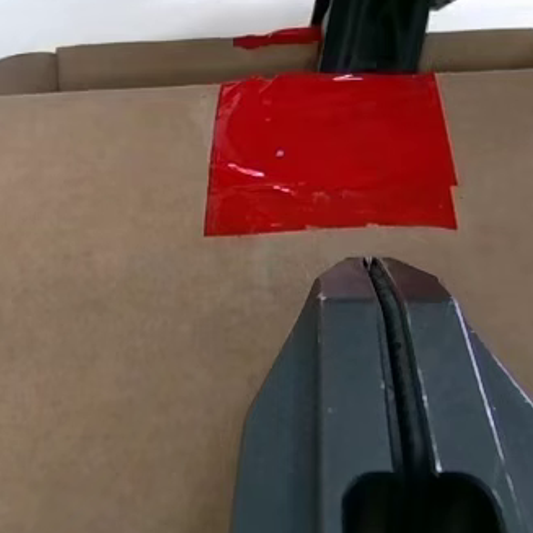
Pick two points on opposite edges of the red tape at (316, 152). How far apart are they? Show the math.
Actual size ≈ 4.6 cm
Endpoints: (210, 156), (450, 149)
Apparent size = √((450 − 210)² + (156 − 149)²) = 240 px
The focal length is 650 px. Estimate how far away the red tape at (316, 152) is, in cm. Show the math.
Distance from the camera = focal length × actual size / apparent size = 650 × 4.6 / 240 = 12.5 cm
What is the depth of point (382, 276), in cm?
8.3
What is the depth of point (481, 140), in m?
0.127
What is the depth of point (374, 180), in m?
0.120
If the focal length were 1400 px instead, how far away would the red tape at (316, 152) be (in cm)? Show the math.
Distance from the camera = focal length × actual size / apparent size = 1400 × 4.6 / 240 = 26.8 cm
